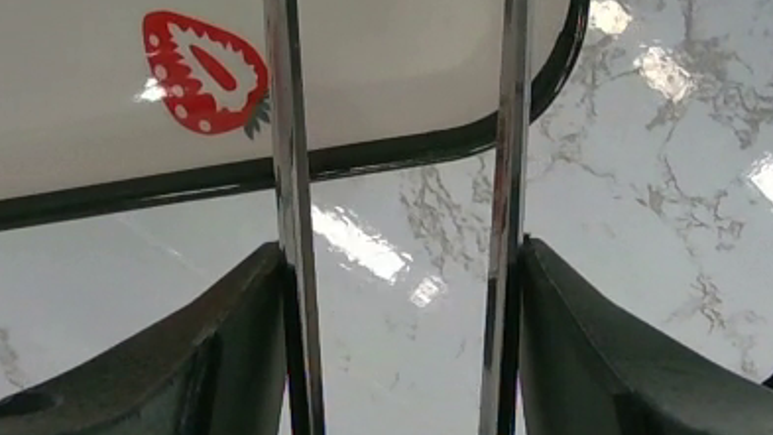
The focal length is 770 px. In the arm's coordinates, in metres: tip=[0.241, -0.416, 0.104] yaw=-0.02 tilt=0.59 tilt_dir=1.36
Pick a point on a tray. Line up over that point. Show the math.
Tray: pixel (14, 8)
Where the gripper would land: (370, 150)
Error right in the image: about -0.094 m
Error up in the image: about 0.041 m
Image right, in the arm's axes = (cos(yaw), sin(yaw)) = (cos(-0.02), sin(-0.02)) = (1.000, -0.020)
Image up, in the arm's axes = (-sin(yaw), cos(yaw)) = (0.020, 1.000)
Move = error right * image right + error up * image up = -0.094 * (1.000, -0.020) + 0.041 * (0.020, 1.000) = (-0.093, 0.043) m
New position = tip + move = (0.241, -0.416) + (-0.093, 0.043) = (0.148, -0.373) m
Distance to move = sqrt((-0.093)^2 + 0.043^2) = 0.102 m
Lined up before the move (within 0.02 m)? 0.102 >= 0.02, so no
